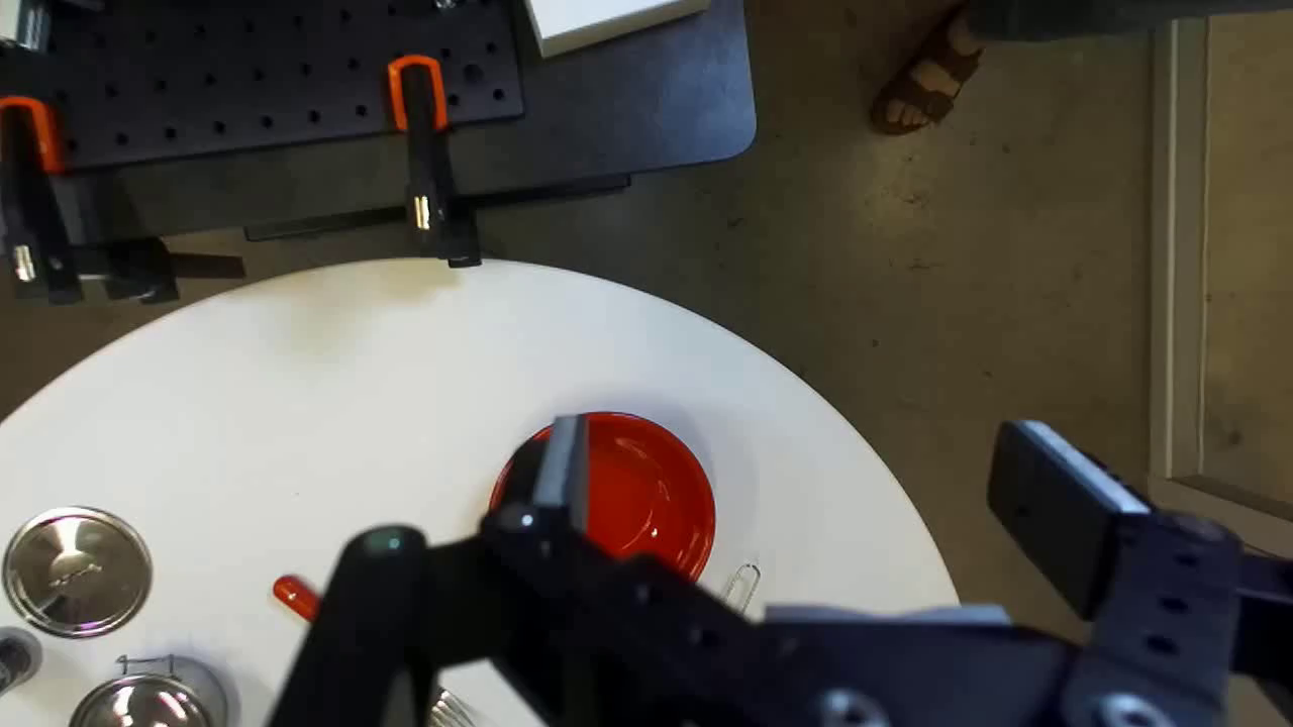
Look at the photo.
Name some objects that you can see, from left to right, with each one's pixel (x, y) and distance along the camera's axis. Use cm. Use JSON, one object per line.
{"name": "round metal lid", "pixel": [72, 572], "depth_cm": 54.7}
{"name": "black perforated metal plate", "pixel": [140, 81], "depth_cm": 40.3}
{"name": "orange black clamp", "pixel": [442, 225], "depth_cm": 41.3}
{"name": "red bowl", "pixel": [649, 493], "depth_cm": 58.2}
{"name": "brown sandal", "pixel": [936, 47], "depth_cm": 125.3}

